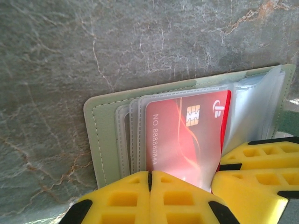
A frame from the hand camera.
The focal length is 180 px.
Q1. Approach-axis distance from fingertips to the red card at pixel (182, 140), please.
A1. 1.0 centimeters

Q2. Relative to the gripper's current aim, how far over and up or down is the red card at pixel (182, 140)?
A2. Right 1.7 centimeters, up 1.8 centimeters

